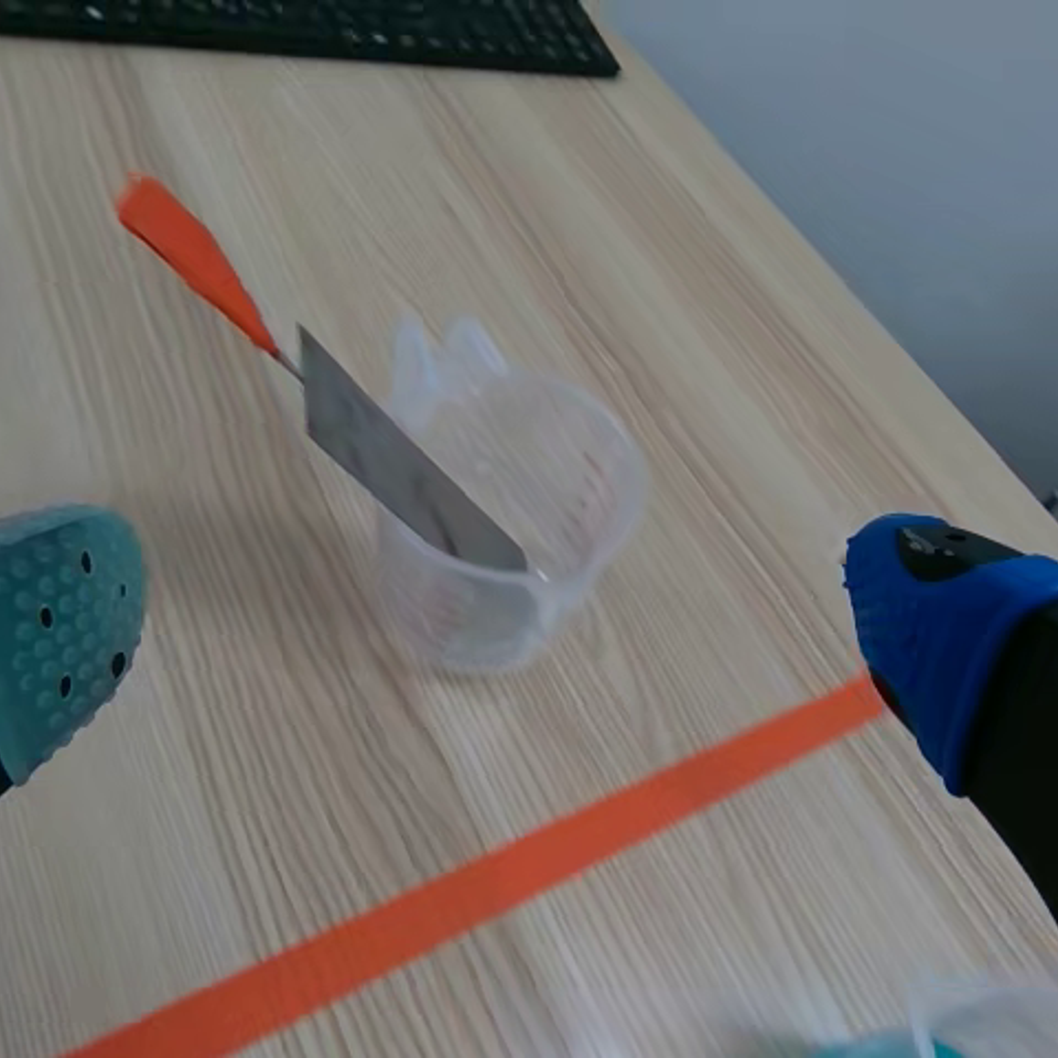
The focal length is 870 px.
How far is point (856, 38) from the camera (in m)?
0.72
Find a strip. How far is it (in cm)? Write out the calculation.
Position in the image: (272, 992)
Endpoints: (467, 864), (493, 918)
Size in the image = sqrt((493 - 467)^2 + (918 - 864)^2) = 60 px
Real size ≈ 1.9 cm
Distance from the camera = focal length * real size / size in the image = 870 * 1.9 / 60 = 27.6 cm
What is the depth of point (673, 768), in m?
0.34
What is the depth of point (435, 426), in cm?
31.7
